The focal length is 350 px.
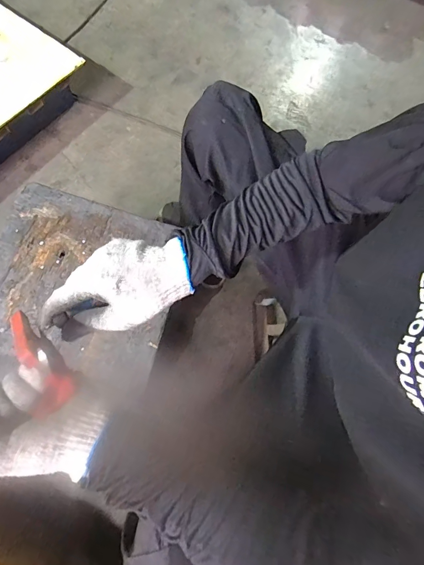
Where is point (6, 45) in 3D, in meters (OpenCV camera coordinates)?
(-0.586, -0.673, 0.847)

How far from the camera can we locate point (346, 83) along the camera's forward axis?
1.14 meters

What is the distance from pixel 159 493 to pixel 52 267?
0.42 m

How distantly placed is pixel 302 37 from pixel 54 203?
3.568ft

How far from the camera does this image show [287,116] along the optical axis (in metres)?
1.09

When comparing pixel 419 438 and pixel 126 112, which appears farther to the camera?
pixel 126 112

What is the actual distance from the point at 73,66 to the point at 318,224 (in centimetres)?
89.7

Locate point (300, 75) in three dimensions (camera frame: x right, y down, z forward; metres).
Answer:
(0.300, -0.707, 1.115)

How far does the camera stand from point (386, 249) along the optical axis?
1.200 feet

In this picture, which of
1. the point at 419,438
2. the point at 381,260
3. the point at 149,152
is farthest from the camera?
the point at 149,152

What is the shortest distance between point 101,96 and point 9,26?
0.32 metres

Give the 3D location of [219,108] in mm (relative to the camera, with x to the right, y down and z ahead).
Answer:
(10, -258, 481)

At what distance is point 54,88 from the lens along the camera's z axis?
0.90m

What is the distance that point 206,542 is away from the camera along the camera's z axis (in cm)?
33.6

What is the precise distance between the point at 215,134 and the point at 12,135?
0.73 meters

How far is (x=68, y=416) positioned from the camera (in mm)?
334

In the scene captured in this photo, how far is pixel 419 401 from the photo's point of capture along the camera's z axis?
29.1 centimetres

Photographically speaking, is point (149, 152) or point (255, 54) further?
point (255, 54)

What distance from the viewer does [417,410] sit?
0.29 metres

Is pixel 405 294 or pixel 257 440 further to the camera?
pixel 257 440

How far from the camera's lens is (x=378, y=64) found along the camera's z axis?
3.851 ft

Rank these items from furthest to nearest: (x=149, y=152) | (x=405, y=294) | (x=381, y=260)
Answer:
(x=149, y=152), (x=381, y=260), (x=405, y=294)

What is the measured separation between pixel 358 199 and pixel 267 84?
37.43 inches
